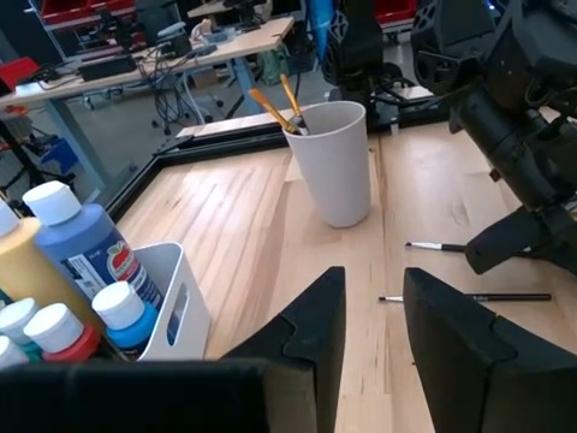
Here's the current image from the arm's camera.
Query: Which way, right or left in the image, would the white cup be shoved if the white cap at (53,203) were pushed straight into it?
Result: right
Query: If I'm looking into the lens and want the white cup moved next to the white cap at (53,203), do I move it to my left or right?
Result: right
